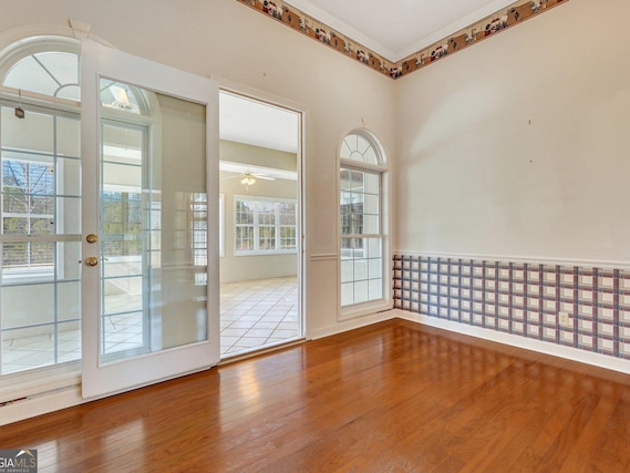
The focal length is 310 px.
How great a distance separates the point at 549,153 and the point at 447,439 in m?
2.51

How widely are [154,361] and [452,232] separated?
3.07 metres

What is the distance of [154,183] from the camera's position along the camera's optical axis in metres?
2.29

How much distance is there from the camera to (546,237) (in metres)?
2.73

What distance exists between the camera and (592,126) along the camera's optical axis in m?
2.46

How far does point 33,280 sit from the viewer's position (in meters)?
1.96

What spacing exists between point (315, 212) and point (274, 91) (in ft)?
3.92

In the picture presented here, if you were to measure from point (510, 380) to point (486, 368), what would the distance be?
0.22 metres

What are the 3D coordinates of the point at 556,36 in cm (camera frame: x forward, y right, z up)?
(265, 212, 175)

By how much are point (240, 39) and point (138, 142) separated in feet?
4.12

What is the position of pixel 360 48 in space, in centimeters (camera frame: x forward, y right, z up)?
(353, 53, 216)

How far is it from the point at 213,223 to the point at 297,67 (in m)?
1.76

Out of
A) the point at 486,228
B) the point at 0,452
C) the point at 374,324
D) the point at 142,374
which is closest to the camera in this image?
the point at 0,452

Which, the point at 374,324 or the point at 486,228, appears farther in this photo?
the point at 374,324

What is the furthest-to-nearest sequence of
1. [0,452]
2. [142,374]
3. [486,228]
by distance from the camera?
[486,228] → [142,374] → [0,452]

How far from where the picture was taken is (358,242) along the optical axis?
3.75 m

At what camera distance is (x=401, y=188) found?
3.91 meters

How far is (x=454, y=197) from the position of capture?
3.37 m

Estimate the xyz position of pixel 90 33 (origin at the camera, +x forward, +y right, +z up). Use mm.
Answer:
(2011, -1443, 1303)

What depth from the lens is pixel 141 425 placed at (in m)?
1.75

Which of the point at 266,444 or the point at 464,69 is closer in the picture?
the point at 266,444

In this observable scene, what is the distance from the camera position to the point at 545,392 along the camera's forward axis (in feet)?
6.74

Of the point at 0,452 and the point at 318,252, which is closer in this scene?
the point at 0,452
